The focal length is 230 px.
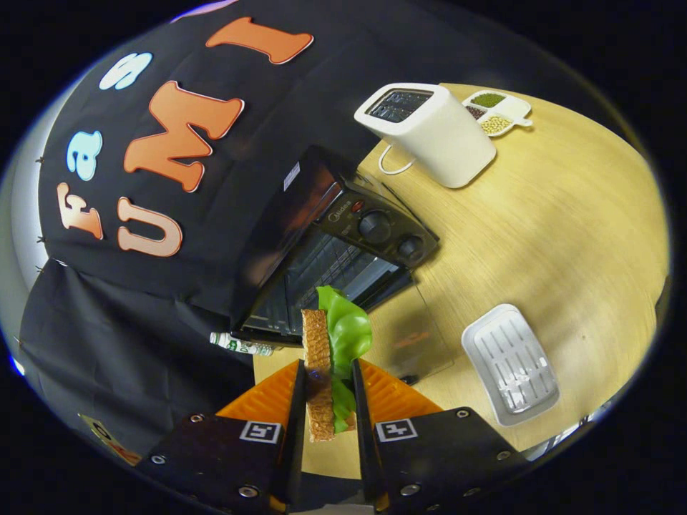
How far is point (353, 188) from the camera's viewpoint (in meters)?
0.22

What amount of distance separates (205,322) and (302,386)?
1.09m

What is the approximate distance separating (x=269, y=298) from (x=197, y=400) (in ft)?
2.90

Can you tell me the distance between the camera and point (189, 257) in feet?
2.55

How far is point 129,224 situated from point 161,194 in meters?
0.22

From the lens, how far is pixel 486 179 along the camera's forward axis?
303mm

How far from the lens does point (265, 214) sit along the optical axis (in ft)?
1.31

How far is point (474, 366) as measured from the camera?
20.6 cm

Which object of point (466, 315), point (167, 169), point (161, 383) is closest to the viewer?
point (466, 315)

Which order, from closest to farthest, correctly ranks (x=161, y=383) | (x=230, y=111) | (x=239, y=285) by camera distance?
(x=239, y=285)
(x=230, y=111)
(x=161, y=383)

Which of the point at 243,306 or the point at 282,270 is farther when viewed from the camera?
the point at 243,306

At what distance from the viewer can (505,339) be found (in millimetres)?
206

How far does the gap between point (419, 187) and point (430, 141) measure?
168mm

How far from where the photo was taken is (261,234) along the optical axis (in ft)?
1.21

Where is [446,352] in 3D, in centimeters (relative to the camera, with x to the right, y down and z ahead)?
(13.6, 13.8, 25.9)

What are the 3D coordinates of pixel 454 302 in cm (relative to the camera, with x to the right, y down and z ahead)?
(15.0, 6.6, 28.4)

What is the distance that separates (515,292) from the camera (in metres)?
0.22

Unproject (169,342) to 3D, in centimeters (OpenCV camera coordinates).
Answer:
(-80.8, 45.4, 80.2)

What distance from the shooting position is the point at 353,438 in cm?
28.2

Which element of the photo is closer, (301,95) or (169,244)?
(301,95)

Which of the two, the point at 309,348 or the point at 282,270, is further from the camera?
the point at 282,270

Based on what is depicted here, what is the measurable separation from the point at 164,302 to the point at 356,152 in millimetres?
1102

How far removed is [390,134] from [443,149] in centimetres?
7.3
